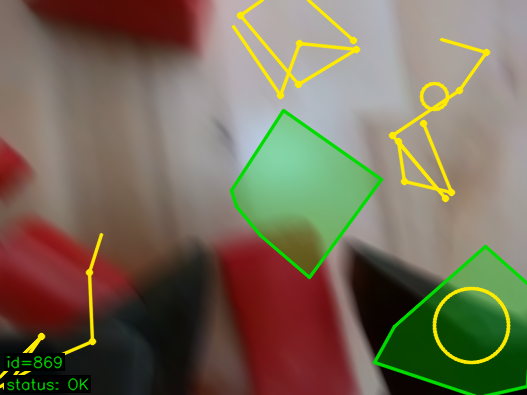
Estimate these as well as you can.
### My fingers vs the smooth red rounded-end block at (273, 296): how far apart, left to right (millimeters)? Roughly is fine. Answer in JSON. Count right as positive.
{"right_mm": -5}

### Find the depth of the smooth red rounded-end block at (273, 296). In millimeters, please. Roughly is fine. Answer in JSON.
{"estimate_mm": 99}

